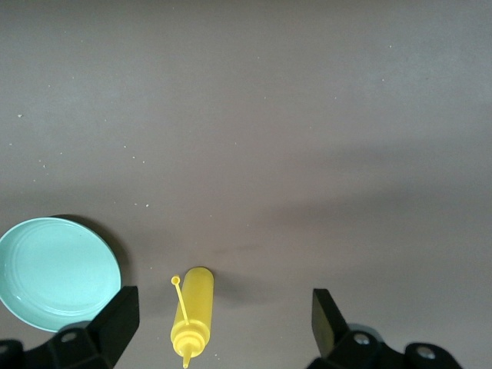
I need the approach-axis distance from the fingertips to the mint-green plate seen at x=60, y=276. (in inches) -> The mint-green plate: 12.2 inches.
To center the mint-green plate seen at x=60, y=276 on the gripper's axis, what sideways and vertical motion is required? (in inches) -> The gripper should go 11.6 inches left and 4.9 inches down.
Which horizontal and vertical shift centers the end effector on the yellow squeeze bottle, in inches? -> Roughly 2.2 inches left and 5.3 inches down.
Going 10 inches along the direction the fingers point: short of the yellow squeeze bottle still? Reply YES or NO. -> NO.
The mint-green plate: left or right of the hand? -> That's left.
